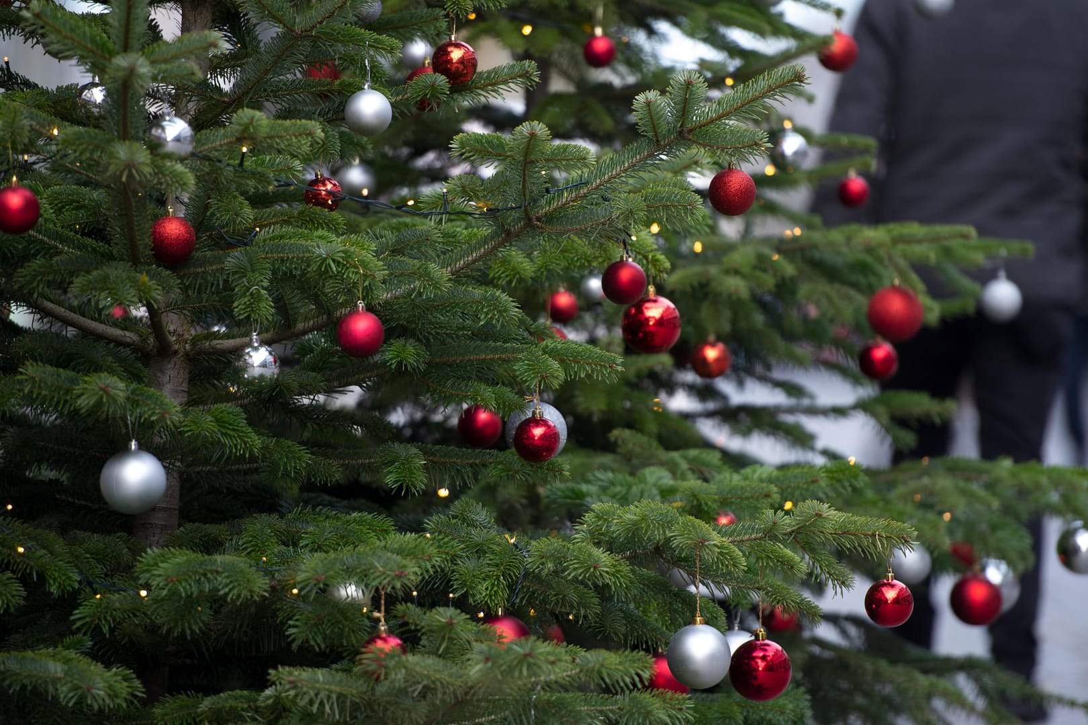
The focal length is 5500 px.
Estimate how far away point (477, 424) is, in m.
5.84
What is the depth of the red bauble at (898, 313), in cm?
648.7
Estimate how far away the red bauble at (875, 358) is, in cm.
658.5
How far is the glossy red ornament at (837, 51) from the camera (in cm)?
660.3
